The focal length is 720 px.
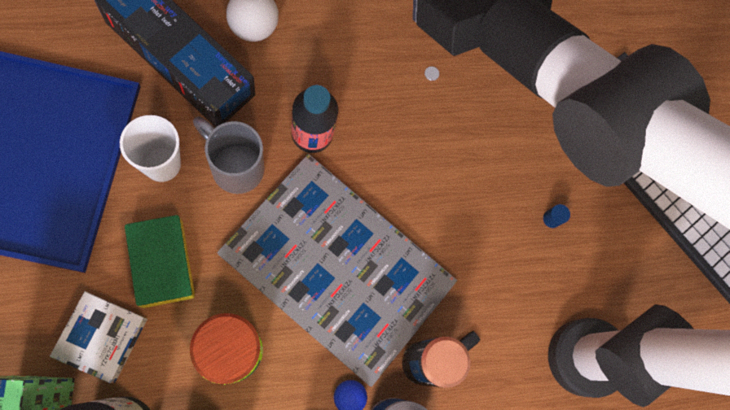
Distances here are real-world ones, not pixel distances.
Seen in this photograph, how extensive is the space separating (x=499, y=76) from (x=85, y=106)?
1.793 ft

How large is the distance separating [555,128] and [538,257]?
1.383ft

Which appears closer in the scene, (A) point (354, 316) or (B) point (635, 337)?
(B) point (635, 337)

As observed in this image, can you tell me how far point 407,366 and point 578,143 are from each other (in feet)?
1.34

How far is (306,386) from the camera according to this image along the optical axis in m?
0.86

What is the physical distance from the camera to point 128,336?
32.60 inches

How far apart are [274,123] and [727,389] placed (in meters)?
0.60

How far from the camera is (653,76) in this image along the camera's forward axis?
493 millimetres

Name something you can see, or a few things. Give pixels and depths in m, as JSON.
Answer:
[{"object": "cup", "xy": [151, 147], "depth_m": 0.895}, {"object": "book", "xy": [338, 269], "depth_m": 0.886}, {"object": "sponge", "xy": [159, 261], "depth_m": 0.844}, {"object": "bottle", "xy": [314, 119], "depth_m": 0.833}]

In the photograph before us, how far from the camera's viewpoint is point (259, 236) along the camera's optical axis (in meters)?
0.88

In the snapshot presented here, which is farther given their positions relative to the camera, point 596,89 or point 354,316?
point 354,316

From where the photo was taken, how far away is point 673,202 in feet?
3.15

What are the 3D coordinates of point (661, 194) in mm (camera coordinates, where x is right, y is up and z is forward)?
(397, 14, 959)

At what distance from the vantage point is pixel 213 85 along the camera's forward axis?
0.87 metres

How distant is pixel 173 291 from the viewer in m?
0.84

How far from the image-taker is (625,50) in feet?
3.34

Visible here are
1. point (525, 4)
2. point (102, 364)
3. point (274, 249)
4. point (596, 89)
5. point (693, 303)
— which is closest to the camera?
point (596, 89)

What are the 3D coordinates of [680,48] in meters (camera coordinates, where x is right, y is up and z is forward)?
(0.453, 0.225, 1.029)
